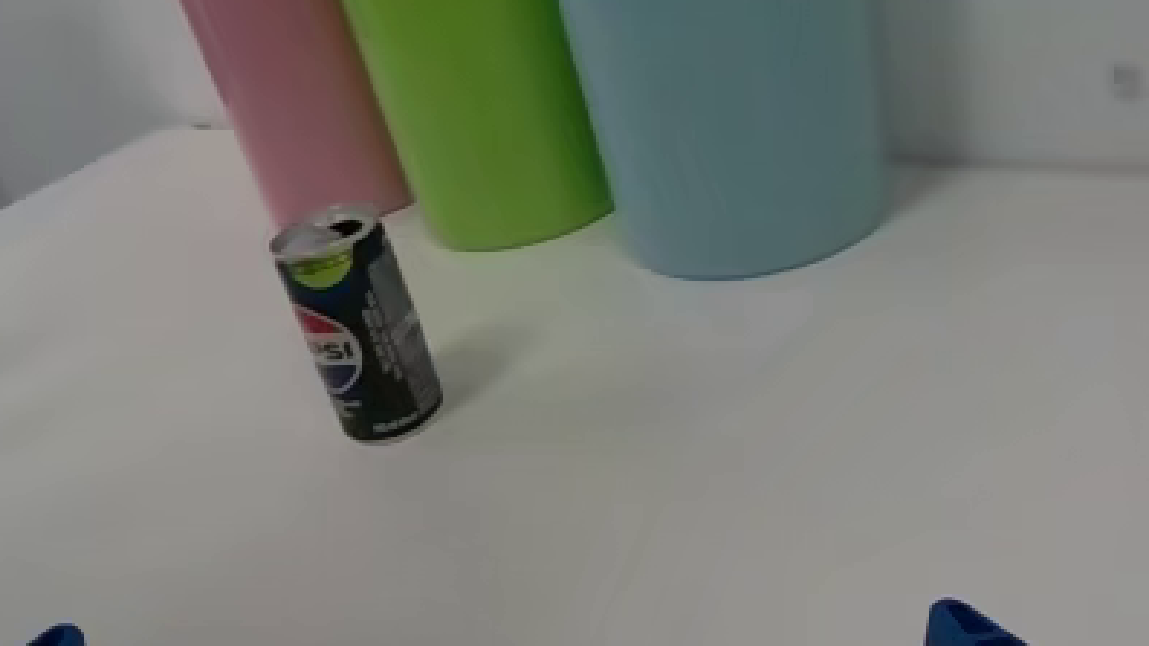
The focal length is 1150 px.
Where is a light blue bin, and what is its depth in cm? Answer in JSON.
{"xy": [713, 18], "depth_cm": 52.3}
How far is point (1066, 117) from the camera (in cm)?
58.3
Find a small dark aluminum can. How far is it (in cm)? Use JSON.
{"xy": [357, 331], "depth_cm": 51.2}
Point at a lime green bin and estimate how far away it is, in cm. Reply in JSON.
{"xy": [464, 33], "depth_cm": 63.1}
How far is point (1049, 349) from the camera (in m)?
0.465
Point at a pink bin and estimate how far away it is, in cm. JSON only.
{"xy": [285, 50], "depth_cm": 74.4}
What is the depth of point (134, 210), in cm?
98.3
